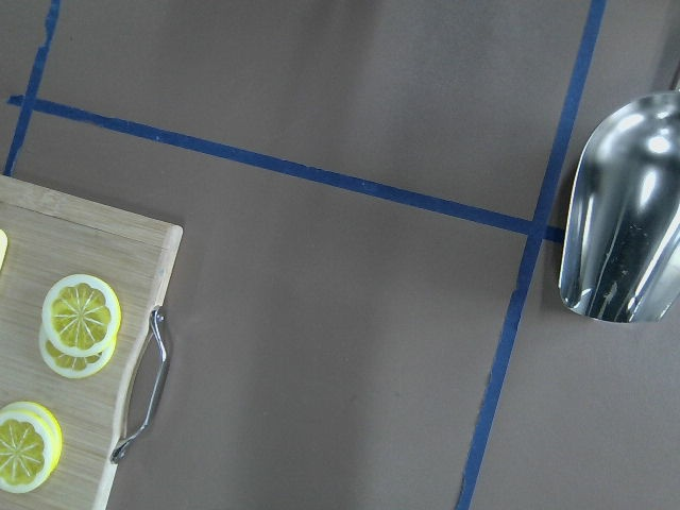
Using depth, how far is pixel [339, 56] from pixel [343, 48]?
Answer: 0.007 meters
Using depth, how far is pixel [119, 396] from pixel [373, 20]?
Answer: 0.333 meters
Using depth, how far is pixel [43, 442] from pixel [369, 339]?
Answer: 0.248 meters
